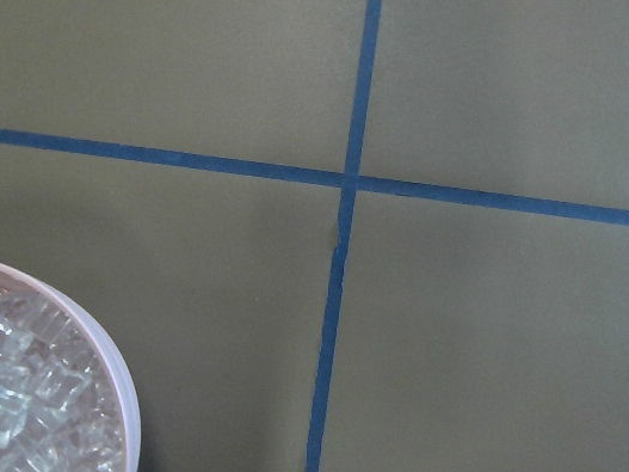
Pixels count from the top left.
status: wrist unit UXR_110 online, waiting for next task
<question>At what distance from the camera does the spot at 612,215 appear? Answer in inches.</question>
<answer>14.4</answer>
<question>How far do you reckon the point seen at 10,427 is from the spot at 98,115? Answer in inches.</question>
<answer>8.1</answer>
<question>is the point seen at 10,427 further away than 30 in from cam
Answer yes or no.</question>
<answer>No.</answer>
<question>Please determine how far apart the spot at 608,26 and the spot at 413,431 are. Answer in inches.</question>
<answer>12.1</answer>
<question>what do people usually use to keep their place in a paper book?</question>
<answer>a bookmark</answer>
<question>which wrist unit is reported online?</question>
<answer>UXR_110</answer>
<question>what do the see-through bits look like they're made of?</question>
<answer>clear plastic, glass or ice</answer>
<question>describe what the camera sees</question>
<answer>A grey-tan surface with crossing blue lines, and part of a round pale pink container of clear pieces at the lower left.</answer>
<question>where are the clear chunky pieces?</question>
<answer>inside the round pale pink container</answer>
